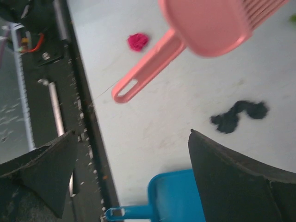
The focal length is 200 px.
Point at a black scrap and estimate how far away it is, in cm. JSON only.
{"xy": [227, 121], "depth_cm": 32.3}
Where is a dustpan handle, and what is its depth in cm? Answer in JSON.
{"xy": [131, 213], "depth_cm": 32.4}
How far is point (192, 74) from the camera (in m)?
0.360
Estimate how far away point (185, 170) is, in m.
0.325
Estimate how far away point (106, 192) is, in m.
0.365
